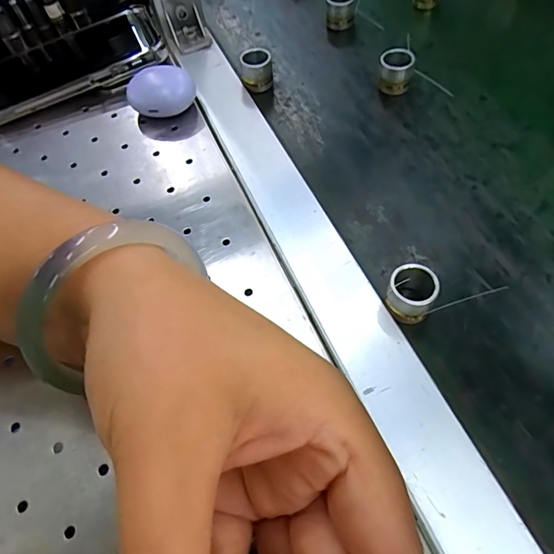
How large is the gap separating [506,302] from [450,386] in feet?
0.200

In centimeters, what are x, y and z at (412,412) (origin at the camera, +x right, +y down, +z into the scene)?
(6.5, 6.5, 20.9)

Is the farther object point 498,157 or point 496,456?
point 498,157

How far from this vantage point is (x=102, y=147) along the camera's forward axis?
0.333m

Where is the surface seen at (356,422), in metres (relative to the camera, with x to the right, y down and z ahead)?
(0.022, 0.040, 0.119)

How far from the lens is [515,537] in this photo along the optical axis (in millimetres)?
180

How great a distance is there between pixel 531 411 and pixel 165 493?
18.6cm

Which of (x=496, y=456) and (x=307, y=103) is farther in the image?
(x=307, y=103)

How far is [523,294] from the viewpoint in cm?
24.4

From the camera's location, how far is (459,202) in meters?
0.282

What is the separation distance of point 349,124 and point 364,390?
0.659 feet

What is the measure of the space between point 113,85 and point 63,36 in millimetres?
82

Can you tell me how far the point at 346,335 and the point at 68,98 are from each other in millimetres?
298

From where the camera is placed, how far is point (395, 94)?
33.9 cm

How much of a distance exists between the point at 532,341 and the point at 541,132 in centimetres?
16.6

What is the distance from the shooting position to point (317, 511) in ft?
0.425

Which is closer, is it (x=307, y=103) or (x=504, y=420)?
(x=504, y=420)

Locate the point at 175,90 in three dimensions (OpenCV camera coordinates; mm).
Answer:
(-76, -140, 326)

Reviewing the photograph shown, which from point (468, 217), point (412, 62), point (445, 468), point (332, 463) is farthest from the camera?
point (412, 62)

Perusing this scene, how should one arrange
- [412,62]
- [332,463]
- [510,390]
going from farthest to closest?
1. [412,62]
2. [510,390]
3. [332,463]

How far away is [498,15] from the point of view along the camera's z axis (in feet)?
1.386

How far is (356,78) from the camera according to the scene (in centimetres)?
35.5

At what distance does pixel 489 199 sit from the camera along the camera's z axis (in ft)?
0.924
